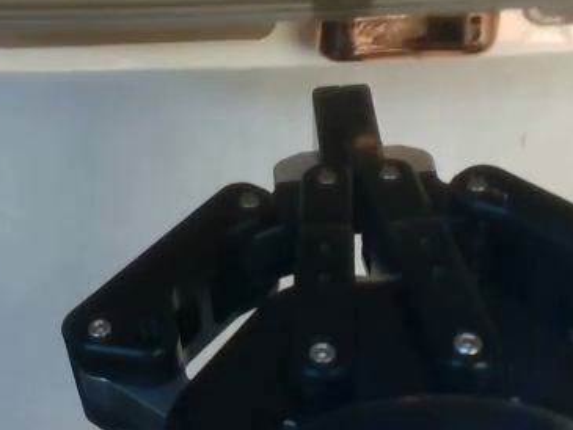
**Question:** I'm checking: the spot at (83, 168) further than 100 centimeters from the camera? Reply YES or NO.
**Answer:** NO

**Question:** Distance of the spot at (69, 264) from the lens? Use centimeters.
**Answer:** 43.5

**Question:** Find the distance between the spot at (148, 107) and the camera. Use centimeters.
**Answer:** 41.2

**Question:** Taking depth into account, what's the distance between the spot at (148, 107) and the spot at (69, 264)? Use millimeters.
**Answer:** 84

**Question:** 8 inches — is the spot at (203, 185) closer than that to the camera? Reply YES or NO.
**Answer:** NO

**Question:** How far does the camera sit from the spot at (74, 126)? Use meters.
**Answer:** 0.414

